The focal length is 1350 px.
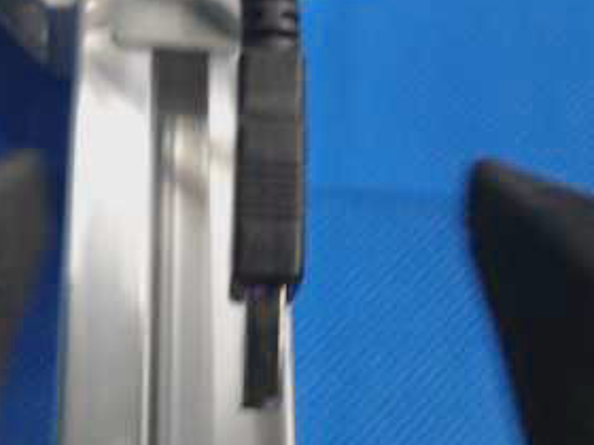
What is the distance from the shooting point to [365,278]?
20.9 centimetres

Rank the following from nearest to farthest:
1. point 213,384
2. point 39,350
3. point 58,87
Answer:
point 213,384 → point 39,350 → point 58,87

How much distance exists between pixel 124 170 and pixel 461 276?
0.058 m

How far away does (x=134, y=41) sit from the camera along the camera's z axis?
0.615ft

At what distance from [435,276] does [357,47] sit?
0.141 feet

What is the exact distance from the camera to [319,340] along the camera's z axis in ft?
0.668

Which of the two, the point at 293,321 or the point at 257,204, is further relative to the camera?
the point at 293,321

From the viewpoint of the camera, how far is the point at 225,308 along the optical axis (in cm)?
17.8

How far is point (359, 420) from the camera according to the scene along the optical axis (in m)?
0.199

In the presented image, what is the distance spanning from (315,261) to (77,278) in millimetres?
44

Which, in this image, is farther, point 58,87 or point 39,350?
point 58,87

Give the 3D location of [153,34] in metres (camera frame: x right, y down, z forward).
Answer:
(-0.020, -0.026, 0.187)

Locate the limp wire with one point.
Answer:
(266, 151)

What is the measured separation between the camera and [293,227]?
0.474 ft

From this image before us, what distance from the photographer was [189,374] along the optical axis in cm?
17.6

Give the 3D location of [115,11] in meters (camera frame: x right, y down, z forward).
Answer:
(-0.025, -0.030, 0.187)

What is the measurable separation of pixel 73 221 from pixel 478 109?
7.8 centimetres

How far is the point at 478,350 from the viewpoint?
0.680 feet
